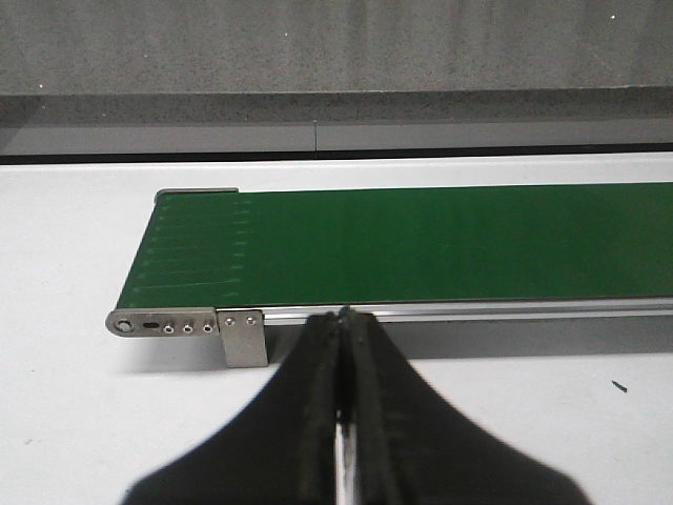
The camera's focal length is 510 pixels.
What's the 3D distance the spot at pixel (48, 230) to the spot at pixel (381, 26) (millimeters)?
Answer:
531mm
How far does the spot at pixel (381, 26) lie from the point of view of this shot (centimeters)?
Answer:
77.7cm
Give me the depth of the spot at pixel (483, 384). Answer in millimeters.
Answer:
414mm
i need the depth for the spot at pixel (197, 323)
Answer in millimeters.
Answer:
385mm
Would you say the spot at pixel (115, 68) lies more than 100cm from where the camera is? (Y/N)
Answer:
N
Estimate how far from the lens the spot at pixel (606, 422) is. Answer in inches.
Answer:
15.3in
